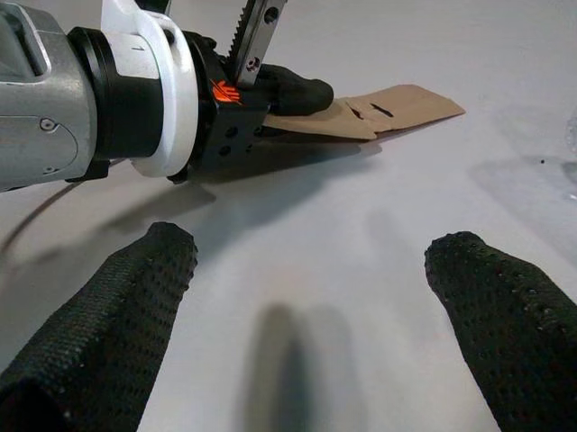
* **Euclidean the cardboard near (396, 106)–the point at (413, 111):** 0.011 m
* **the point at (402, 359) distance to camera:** 0.126 m
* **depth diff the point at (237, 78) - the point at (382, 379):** 0.040 m
